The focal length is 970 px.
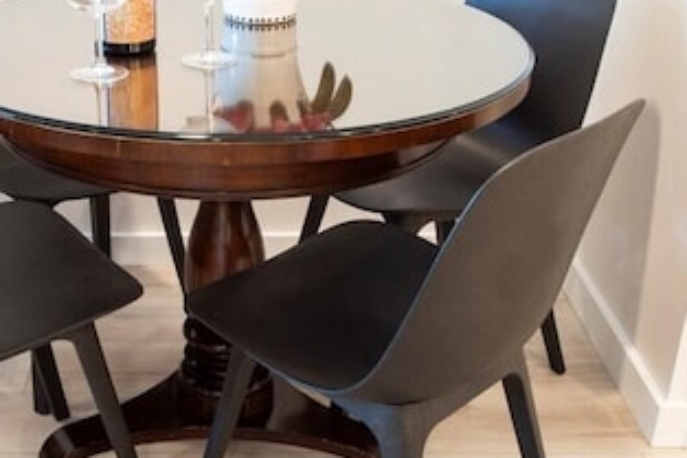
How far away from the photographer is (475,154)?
2.02m

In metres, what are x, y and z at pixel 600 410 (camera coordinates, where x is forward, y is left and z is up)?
(2.04, -0.51, -0.37)

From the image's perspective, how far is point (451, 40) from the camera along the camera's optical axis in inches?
62.9

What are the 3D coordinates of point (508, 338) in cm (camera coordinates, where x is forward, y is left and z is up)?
(127, -21, -14)

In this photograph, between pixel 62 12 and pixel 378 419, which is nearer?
pixel 378 419

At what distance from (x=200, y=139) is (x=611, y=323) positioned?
1303 mm

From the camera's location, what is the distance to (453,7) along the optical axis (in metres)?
1.81

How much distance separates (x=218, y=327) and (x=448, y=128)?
0.42 m

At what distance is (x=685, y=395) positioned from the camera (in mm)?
1918

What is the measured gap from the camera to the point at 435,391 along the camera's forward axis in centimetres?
124

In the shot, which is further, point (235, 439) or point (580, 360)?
point (580, 360)

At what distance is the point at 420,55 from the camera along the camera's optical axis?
4.97ft

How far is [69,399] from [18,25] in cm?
78

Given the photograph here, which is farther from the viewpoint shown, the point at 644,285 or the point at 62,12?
the point at 644,285

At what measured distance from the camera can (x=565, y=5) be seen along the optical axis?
1.97 metres

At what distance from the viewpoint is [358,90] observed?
4.44ft

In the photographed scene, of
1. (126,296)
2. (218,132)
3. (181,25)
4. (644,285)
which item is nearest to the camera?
(218,132)

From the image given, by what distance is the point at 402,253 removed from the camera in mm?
1575

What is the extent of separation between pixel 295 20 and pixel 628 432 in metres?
1.03

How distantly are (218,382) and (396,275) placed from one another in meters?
0.47

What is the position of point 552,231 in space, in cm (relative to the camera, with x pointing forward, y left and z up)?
(118, -24, 0)

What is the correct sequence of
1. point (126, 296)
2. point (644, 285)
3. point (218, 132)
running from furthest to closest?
point (644, 285) → point (126, 296) → point (218, 132)

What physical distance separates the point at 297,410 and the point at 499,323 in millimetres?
677
